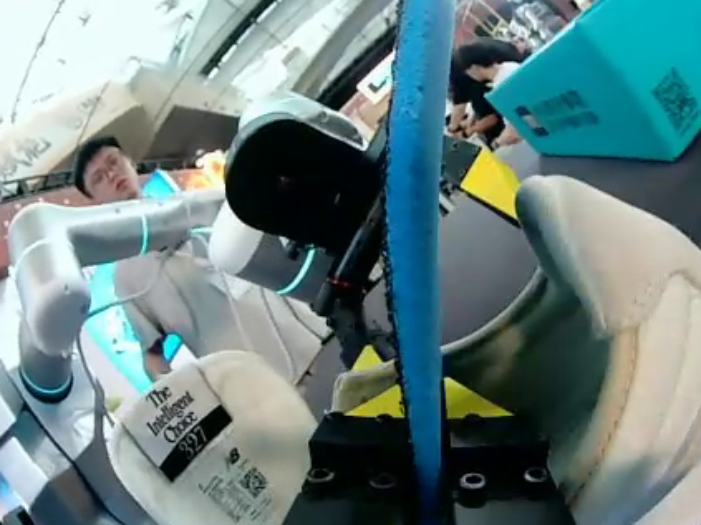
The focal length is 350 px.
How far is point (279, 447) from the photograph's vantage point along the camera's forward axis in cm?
11.3

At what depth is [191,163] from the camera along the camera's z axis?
18.587ft

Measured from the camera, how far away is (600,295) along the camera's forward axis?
6.6 centimetres

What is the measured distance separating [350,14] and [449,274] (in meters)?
6.818

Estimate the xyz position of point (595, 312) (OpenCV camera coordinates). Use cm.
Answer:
(5.6, 1.2, 6.6)

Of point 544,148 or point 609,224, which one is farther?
point 544,148

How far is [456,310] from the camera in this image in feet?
1.228

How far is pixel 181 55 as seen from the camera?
445.6 centimetres

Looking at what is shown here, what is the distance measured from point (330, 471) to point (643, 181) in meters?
0.309

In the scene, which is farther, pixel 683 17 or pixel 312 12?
pixel 312 12

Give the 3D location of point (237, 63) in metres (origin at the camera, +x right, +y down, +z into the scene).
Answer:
(-2.226, -3.474, 5.354)

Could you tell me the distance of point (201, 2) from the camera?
390.0cm

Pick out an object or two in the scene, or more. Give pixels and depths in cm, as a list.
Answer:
- insole (421, 95): 4.8 cm

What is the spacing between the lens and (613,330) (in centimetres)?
6.3

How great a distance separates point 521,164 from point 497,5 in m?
6.262

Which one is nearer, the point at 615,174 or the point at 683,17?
the point at 683,17

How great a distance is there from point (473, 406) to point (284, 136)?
155 millimetres

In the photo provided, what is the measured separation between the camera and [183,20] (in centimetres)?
398.3
